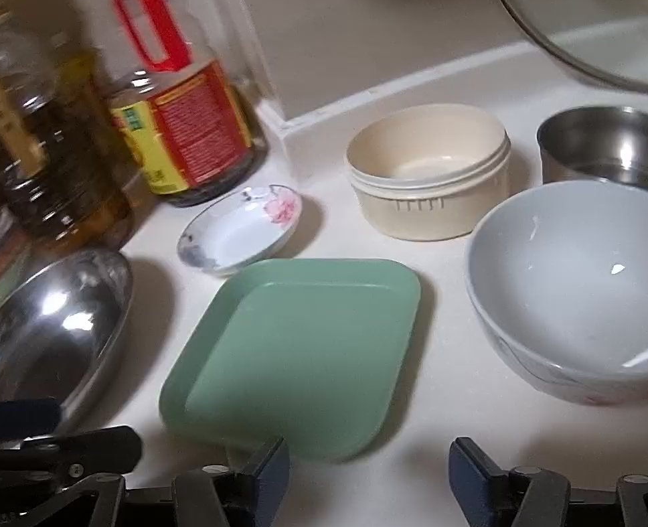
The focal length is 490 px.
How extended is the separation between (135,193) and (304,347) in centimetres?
36.6

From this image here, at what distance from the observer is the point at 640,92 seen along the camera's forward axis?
1.395 feet

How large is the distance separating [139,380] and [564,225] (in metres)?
0.280

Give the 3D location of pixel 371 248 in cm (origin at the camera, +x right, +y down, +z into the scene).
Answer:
(3.2, -1.0, 34.6)

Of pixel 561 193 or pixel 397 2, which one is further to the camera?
pixel 397 2

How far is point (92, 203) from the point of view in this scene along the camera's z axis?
1.451 ft

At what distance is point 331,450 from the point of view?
0.769ft

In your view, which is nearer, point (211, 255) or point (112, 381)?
point (112, 381)

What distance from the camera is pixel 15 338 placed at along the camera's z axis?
38.7 centimetres

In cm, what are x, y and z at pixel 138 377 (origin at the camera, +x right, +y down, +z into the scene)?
(-12.8, 7.5, 32.0)

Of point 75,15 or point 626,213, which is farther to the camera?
point 75,15

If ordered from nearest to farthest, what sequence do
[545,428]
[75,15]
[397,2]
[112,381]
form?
[545,428]
[112,381]
[397,2]
[75,15]

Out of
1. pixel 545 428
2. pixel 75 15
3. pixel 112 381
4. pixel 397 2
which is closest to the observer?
pixel 545 428

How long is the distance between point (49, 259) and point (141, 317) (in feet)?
0.531

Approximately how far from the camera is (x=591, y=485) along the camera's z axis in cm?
18.1

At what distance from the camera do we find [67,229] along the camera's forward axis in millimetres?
432

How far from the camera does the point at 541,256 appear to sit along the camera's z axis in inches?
9.40

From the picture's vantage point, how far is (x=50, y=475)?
136 millimetres

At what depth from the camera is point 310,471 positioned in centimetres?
23.0

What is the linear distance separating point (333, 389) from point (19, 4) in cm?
63.7

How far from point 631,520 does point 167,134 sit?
17.18 inches

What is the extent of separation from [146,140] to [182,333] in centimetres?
19.6

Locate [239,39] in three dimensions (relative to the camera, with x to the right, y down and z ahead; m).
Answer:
(-0.084, -0.219, 0.448)
